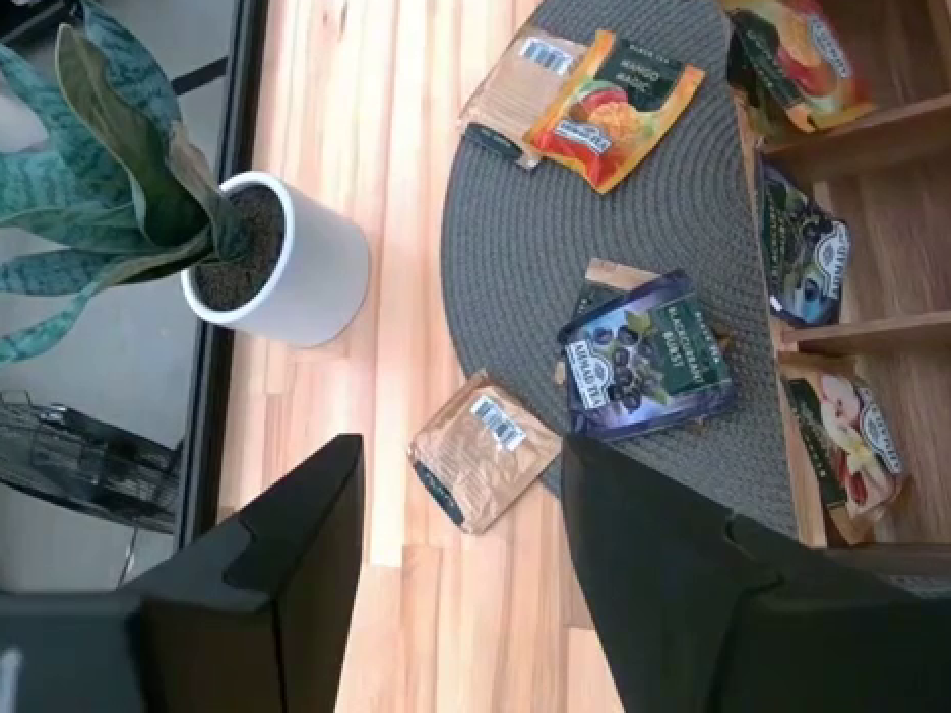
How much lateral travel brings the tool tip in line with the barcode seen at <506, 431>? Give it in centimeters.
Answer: Right by 4.1 cm
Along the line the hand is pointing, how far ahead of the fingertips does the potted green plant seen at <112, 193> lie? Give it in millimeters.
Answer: 229 mm
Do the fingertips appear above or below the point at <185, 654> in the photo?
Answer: Above
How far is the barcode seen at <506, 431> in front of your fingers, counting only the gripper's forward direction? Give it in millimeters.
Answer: 207 mm
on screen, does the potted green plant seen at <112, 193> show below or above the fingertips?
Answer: Above
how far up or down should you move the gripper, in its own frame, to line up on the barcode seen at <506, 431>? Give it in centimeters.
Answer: Down by 9.8 cm
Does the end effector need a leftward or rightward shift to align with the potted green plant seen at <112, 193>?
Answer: Left
